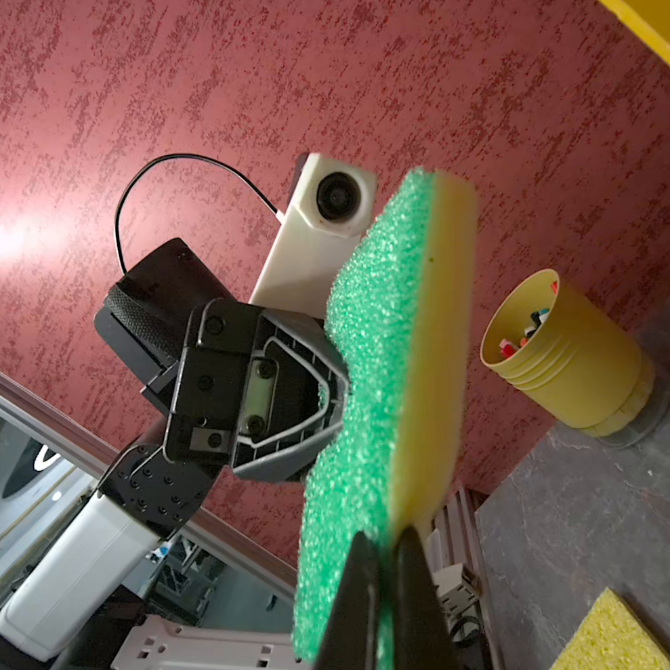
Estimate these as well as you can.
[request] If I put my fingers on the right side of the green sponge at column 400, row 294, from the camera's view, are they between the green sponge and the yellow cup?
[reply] yes
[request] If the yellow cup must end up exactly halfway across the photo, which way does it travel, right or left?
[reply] left
